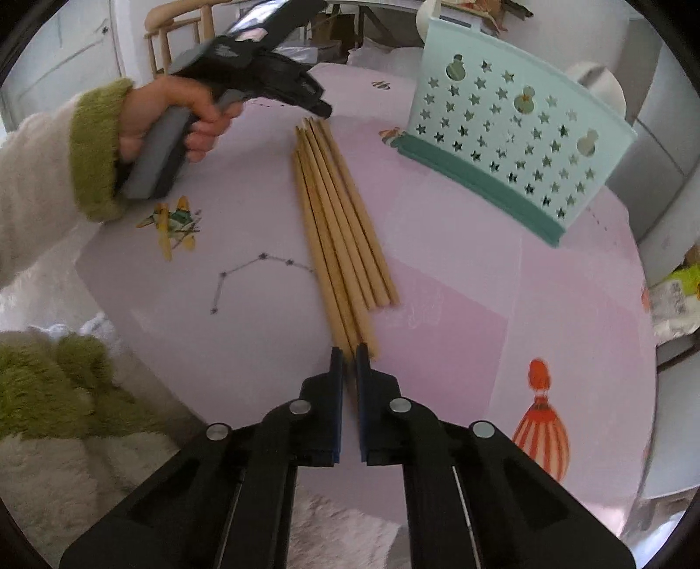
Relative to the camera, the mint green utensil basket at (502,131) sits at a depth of 0.156 meters.
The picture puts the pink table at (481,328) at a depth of 0.144 meters.
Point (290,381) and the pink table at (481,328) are 0.110 meters apart.
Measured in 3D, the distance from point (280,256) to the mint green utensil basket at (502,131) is 0.190 meters.
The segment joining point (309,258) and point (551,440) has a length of 0.190 meters.
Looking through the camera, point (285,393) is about 0.118 meters away.
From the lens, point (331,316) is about 0.138 meters away.
